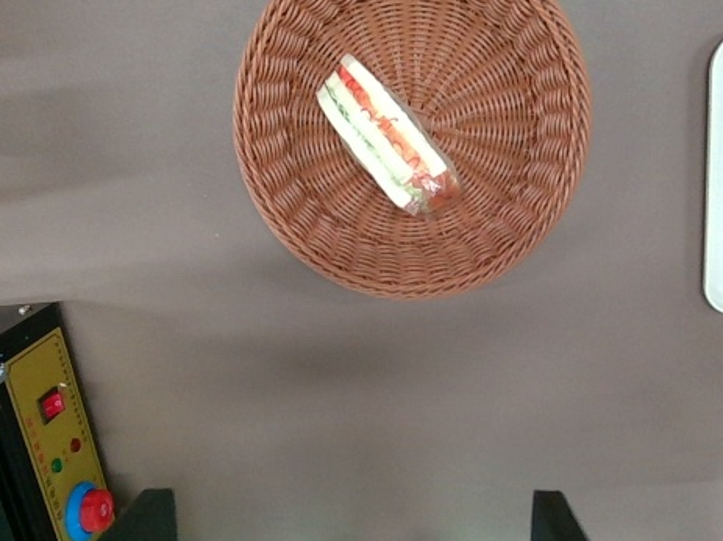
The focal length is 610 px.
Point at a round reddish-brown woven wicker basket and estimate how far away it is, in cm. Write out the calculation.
Pixel: (456, 28)
Edges: (235, 112), (589, 112)
Size in the image = 589 − 235 = 354 px
Actual size ≈ 28.7 cm
Distance from the camera = focal length × actual size ÷ size in the image = 610 × 28.7 ÷ 354 = 49.5 cm
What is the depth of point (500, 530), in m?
0.696
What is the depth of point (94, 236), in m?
0.579
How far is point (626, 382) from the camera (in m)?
0.634
